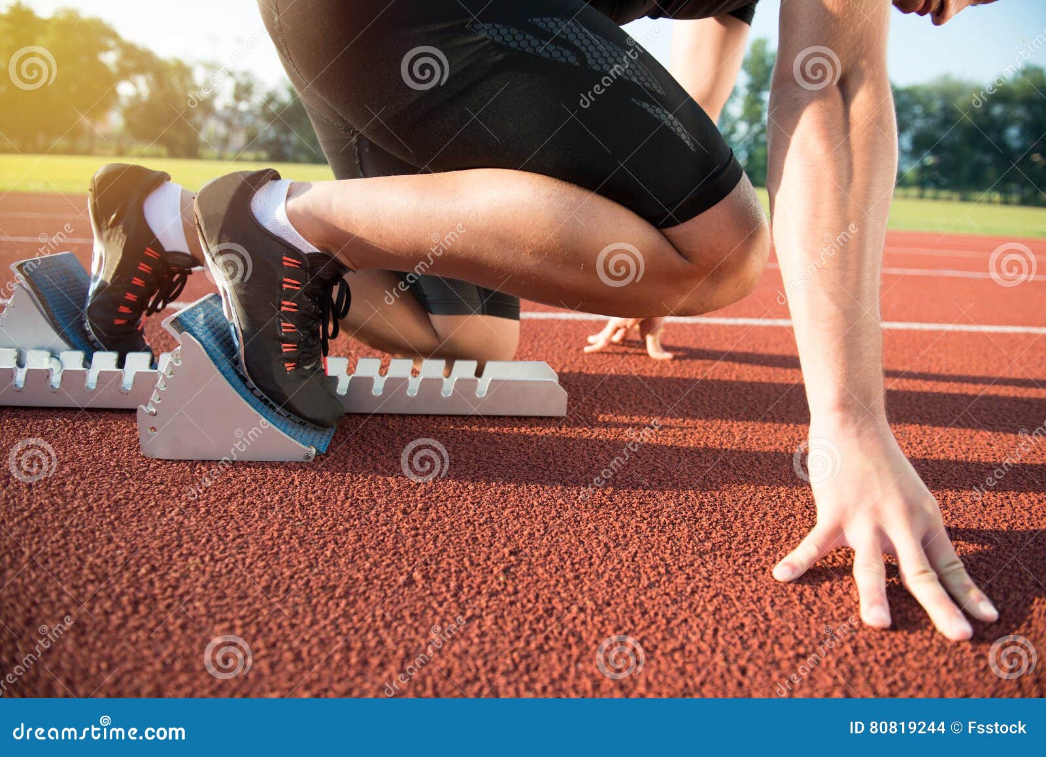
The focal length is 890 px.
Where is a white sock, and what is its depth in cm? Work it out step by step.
Pixel: (277, 214)
Endpoints: (261, 187), (301, 251)
Size in pixels = √((301 − 261)² + (251 − 187)²) = 75 px
Actual size ≈ 7.5 cm
Distance from the camera = focal length × actual size / size in pixels = 890 × 7.5 / 75 = 89.0 cm
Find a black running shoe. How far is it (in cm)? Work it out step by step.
Pixel: (273, 299)
Endpoints: (223, 178), (327, 427)
Size in pixels = √((327 − 223)² + (427 − 178)²) = 270 px
Actual size ≈ 27.0 cm
Distance from the camera = focal length × actual size / size in pixels = 890 × 27.0 / 270 = 89.0 cm
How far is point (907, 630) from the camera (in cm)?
69.2
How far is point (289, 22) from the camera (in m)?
0.83
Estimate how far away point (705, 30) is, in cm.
116.0
